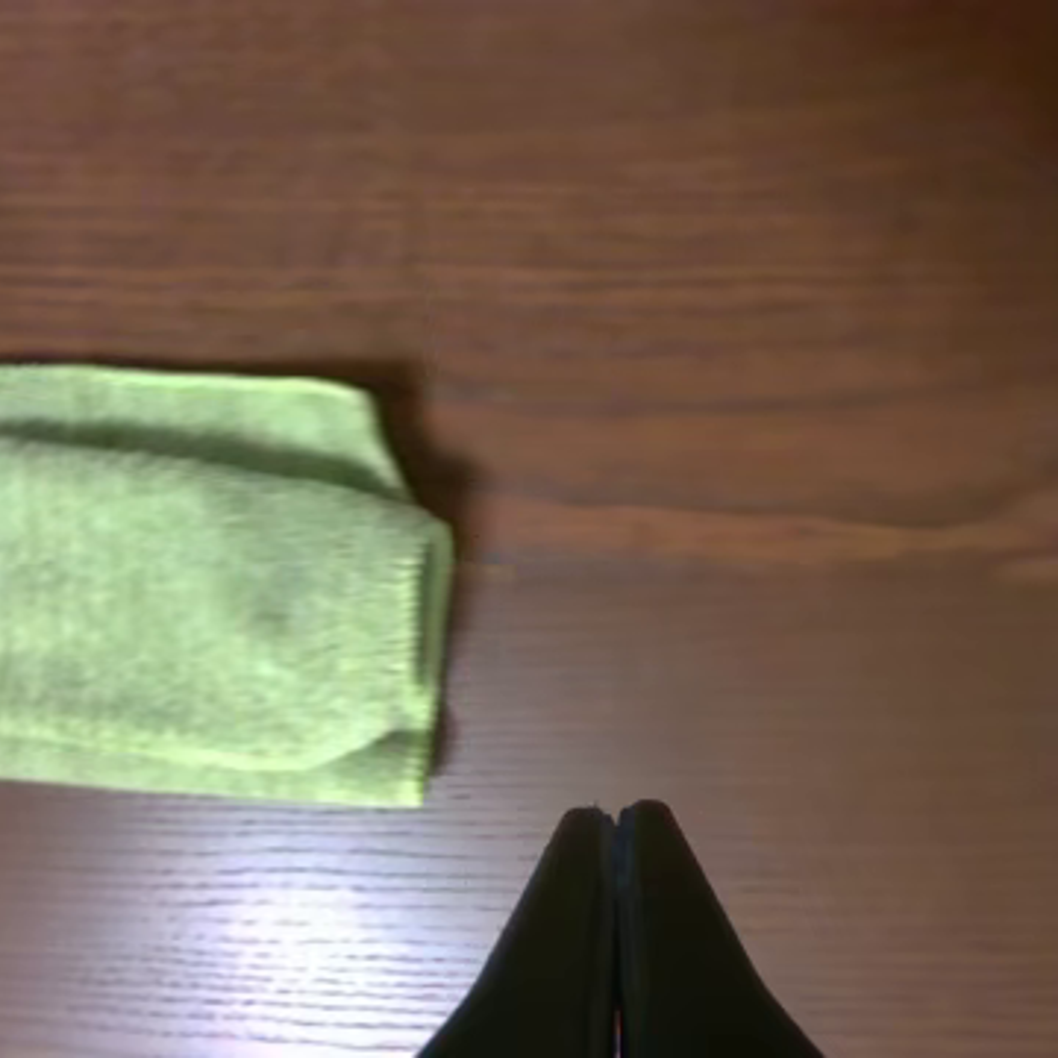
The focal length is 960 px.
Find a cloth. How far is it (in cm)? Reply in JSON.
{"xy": [54, 574], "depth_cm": 26.8}
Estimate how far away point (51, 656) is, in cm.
27.5
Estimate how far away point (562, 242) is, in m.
0.272
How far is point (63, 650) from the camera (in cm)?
27.4
